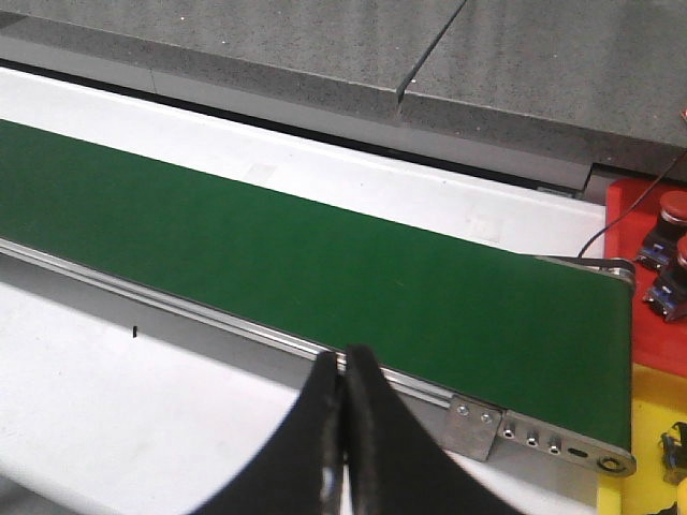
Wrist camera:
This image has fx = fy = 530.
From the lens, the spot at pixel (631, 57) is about 26.2 inches away.
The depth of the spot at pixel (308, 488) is 2.6 inches.
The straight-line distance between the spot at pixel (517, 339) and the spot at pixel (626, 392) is 2.9 inches.
